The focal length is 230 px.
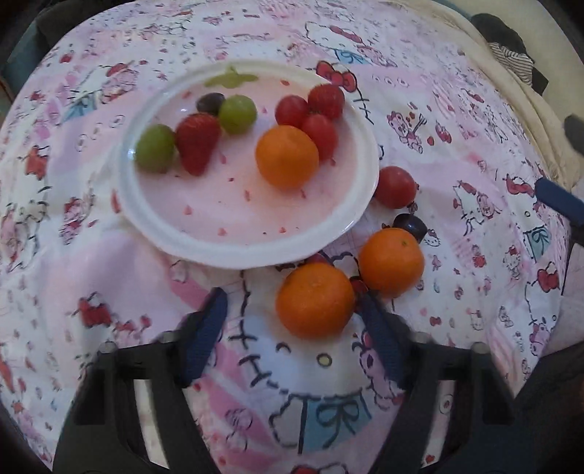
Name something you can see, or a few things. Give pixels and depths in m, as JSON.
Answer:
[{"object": "white plate", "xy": [153, 222], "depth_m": 0.113}, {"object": "dark grape", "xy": [410, 224], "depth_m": 0.150}, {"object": "red tomato", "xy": [394, 187], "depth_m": 0.148}]

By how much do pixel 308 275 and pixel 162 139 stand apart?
0.130 m

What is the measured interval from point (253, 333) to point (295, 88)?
0.684 feet

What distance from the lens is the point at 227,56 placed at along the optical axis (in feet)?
0.593

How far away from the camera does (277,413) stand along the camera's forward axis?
9.0cm

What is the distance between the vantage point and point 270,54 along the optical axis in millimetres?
191

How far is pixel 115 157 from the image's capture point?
115 millimetres

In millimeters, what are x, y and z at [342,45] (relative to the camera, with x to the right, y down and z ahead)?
(69, -263, 225)

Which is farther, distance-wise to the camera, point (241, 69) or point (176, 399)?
point (241, 69)

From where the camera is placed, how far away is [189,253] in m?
0.109

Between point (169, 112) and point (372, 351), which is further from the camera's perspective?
point (169, 112)

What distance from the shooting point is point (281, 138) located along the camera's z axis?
0.133 m

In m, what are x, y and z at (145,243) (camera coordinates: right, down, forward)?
(-0.091, 0.006, 0.116)

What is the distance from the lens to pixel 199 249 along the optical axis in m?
0.113

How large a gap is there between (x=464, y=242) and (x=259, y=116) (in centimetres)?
21.5

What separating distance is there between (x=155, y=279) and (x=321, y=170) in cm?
13.9

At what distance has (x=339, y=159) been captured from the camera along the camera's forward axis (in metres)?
0.170

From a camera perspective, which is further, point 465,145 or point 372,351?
point 465,145
